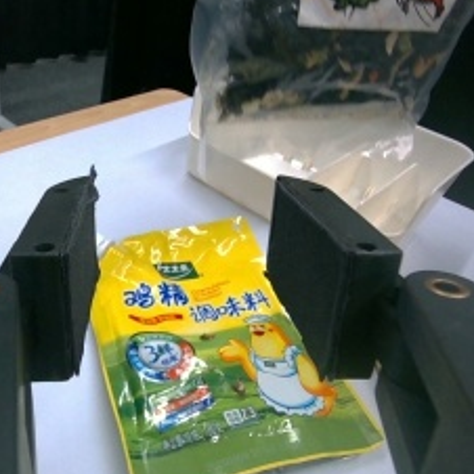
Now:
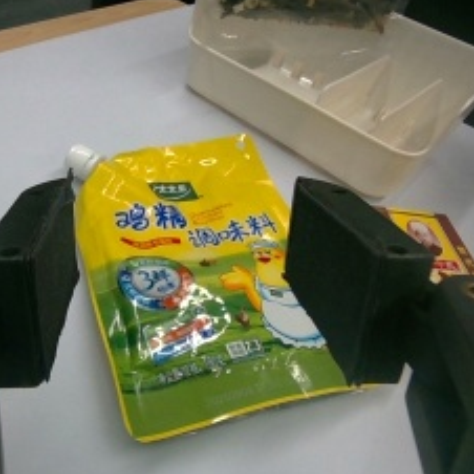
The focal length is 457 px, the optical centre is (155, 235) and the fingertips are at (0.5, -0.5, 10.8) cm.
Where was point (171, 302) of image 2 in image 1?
[174, 373]
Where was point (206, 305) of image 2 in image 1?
[206, 376]
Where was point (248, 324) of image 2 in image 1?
[244, 393]
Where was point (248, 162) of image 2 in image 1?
[244, 242]
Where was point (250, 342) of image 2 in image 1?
[246, 410]
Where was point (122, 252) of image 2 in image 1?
[130, 328]
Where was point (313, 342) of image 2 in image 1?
[304, 410]
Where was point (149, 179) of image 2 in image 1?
[154, 260]
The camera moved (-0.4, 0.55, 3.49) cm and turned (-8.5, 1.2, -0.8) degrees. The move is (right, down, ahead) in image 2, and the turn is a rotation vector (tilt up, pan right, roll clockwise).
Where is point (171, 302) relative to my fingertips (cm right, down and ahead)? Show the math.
Same point in image 1: (174, 373)
Lens distortion: small
Corrected for the turn = (174, 373) rotated by (8.5, -1.2, 0.8) degrees = (163, 302)
Shift in x = 163 - 171 = -8 px, too small to triangulate
Depth ≈ 23.7 cm
Right of the camera = (x - centre x) * depth / focal length = (171 - 155) * 23.7 / 457 = 0.8 cm
Down from the camera = (y - centre y) * depth / focal length = (302 - 235) * 23.7 / 457 = 3.5 cm
Offset = (right, down, depth) - fingertips = (0.8, 3.5, 23.7) - (0.5, -0.5, 10.8) = (0.3, 4.0, 12.9) cm
Between the fingers? no
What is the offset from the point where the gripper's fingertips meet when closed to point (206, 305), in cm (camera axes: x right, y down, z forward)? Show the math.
Same point in image 1: (206, 376)
Lens distortion: small
Corrected for the turn = (206, 376) rotated by (8.5, -1.2, 0.8) degrees = (193, 305)
Shift in x = 193 - 206 = -13 px
Pixels from centre = 193 - 155 = 38 px
Depth = (focal length * move right - pixels from centre * move ahead) / shift = (457 * (-0.4) - 38 * 3.49) / (-13) = (-182.8 - 132.62) / (-13) = -315.42 / (-13) = 24.3 cm
Right of the camera = (x - centre x) * depth / focal length = (206 - 155) * 24.3 / 457 = 2.7 cm
Down from the camera = (y - centre y) * depth / focal length = (305 - 235) * 24.3 / 457 = 3.7 cm
Offset = (right, down, depth) - fingertips = (2.7, 3.7, 24.3) - (0.5, -0.5, 10.8) = (2.2, 4.2, 13.5) cm
Between the fingers? no
